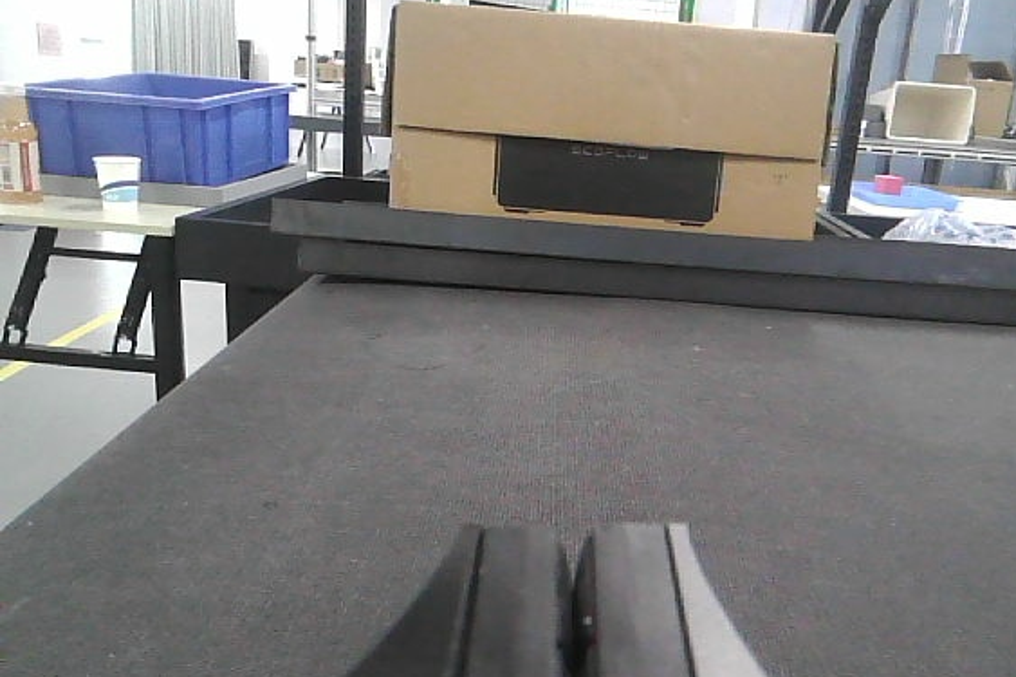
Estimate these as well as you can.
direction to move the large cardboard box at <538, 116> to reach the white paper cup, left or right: left
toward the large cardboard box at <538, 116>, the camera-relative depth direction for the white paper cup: closer
